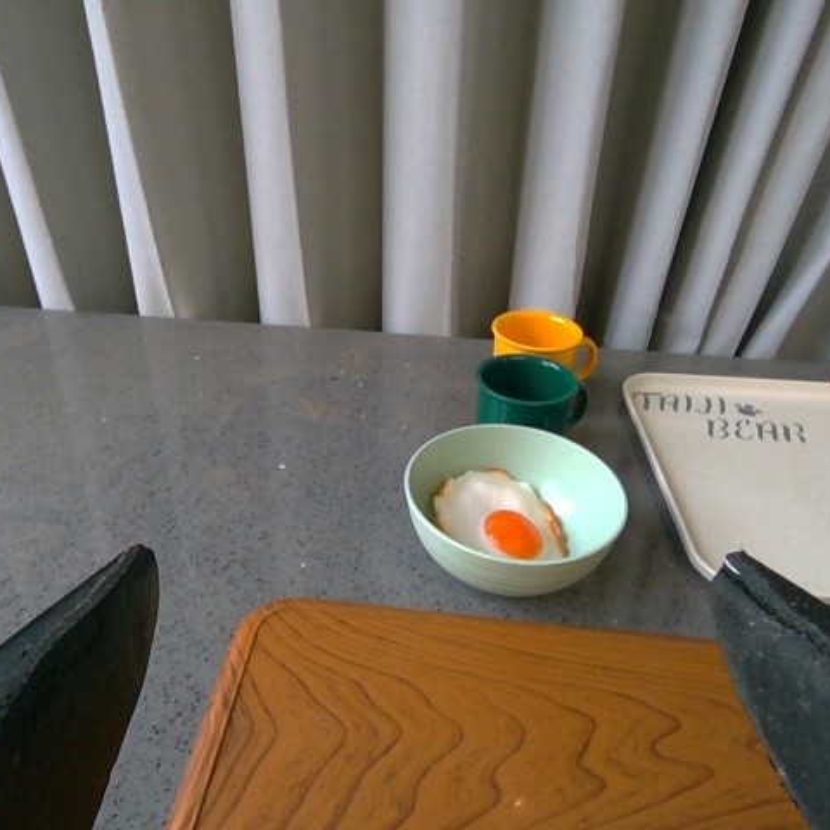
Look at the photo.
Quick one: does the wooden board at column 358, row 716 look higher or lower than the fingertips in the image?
lower
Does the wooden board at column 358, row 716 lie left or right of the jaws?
left
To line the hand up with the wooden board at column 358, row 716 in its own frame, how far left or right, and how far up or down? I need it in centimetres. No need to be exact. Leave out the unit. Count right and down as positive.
(-1, 21)
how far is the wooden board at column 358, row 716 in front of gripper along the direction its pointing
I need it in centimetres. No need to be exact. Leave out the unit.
13
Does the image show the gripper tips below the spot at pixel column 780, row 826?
no
